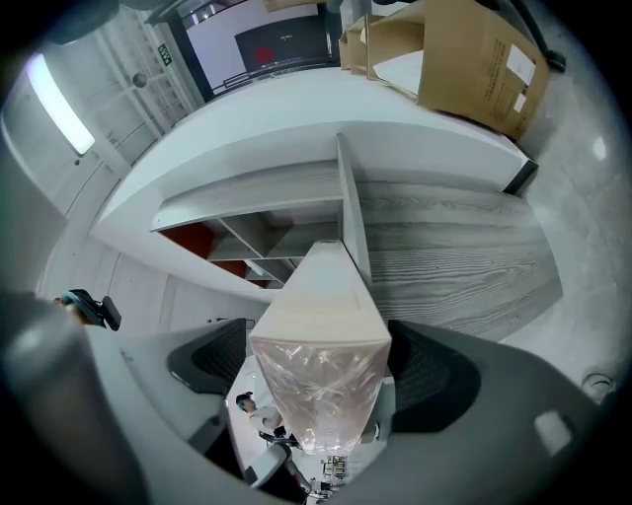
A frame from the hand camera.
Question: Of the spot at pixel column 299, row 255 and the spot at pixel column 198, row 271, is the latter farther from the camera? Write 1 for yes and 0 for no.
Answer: 1

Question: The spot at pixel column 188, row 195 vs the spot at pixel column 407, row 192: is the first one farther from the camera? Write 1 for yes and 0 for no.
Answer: 1

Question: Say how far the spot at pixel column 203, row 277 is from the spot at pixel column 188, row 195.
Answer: The actual distance between the spot at pixel column 203, row 277 and the spot at pixel column 188, row 195 is close to 147.3 cm.

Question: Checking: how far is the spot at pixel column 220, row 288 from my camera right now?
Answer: In this image, the depth of the spot at pixel column 220, row 288 is roughly 206.7 cm.

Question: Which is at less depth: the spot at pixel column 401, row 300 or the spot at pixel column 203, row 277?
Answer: The spot at pixel column 401, row 300 and the spot at pixel column 203, row 277 differ in depth, and the closer of them is the spot at pixel column 401, row 300.

